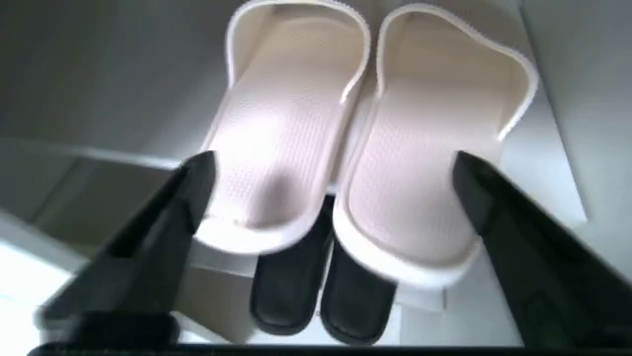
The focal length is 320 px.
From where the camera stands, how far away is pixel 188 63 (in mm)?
287
